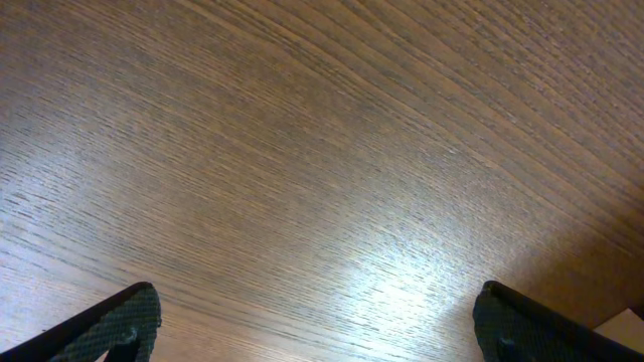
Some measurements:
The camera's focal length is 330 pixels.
Compared with point <34, 70>, is point <48, 227> closer to the camera?
Nope
What's the camera depth reading for point <356, 322> (inches)?
8.6
Let me know the depth of point <326, 158>. [inches]
6.4
Quick one: point <331, 43> or point <424, 256>, which is farther out from the camera?
point <424, 256>
How far is point <424, 256> located from point <48, 227> (inches)?
8.3
So how far away from us is point <260, 269> in this picture (inches)?
7.6
